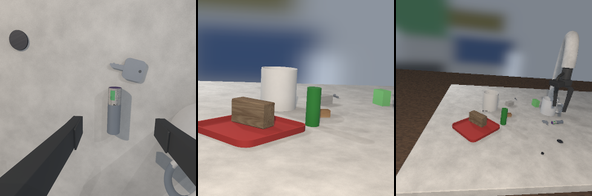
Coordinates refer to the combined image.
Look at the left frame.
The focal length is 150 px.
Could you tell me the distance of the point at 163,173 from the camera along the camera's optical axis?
23.0cm

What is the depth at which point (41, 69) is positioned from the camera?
21.3 centimetres

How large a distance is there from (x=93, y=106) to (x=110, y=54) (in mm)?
76

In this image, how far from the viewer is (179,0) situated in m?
0.17

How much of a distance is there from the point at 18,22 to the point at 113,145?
0.709ft

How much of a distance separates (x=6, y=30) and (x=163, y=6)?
0.21 meters

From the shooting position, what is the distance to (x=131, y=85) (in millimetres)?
204

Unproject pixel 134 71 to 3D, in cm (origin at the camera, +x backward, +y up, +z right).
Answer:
(-19.6, 3.6, 4.9)

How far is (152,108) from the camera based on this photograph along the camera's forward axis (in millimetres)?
208

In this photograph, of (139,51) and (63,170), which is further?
(63,170)

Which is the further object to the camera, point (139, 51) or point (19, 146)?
point (19, 146)

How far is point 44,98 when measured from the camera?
0.22m

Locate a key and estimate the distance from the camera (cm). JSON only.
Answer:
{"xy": [131, 69], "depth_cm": 19.6}

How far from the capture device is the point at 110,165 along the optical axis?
0.24 meters

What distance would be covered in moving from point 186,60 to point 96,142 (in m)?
0.17

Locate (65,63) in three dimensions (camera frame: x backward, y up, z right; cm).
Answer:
(-20.7, 4.8, -4.5)

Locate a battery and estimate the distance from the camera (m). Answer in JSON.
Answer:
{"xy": [114, 110], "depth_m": 0.196}

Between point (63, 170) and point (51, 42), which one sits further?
point (63, 170)

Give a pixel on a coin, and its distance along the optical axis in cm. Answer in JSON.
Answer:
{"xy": [18, 40], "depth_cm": 20.5}

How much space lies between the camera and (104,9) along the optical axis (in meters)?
0.19
